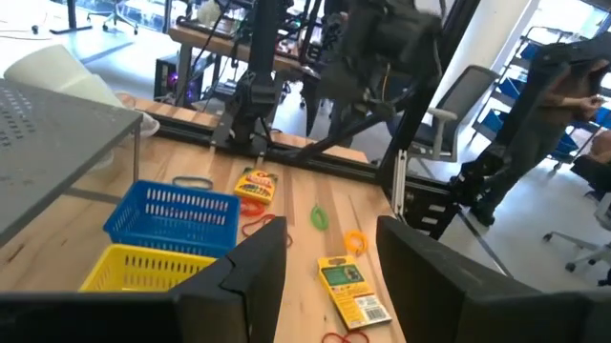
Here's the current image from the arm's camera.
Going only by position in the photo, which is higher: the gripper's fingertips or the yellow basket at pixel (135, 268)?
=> The gripper's fingertips are higher in the photo.
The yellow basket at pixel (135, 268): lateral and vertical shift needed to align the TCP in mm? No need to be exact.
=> To point right at the yellow basket at pixel (135, 268), I need to shift 207 mm left and 164 mm down.
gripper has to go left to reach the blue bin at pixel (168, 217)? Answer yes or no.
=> Yes.
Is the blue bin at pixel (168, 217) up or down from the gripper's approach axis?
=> In the end effector's frame, the vertical direction toward the blue bin at pixel (168, 217) is down.
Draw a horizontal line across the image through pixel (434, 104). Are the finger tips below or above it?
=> The finger tips appear below pixel (434, 104) in the image.
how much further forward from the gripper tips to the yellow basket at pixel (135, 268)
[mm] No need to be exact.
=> Only counting the approach direction, the yellow basket at pixel (135, 268) is forward of the fingertip plane by 194 mm.
